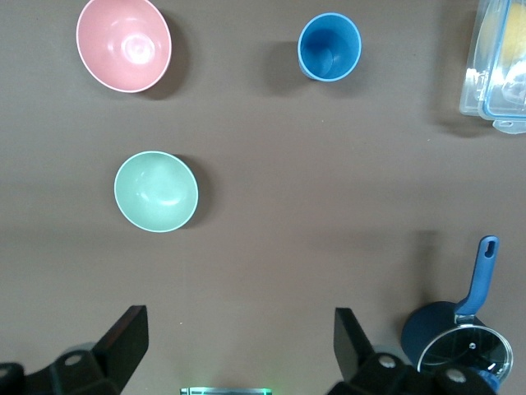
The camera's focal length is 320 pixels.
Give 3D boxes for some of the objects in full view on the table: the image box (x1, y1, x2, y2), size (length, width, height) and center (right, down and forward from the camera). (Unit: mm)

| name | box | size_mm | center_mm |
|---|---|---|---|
| blue cup | [298, 12, 362, 81] | [72, 65, 81] | [82, -188, 411] |
| green bowl | [114, 151, 198, 233] | [121, 120, 19] | [-162, -8, 491] |

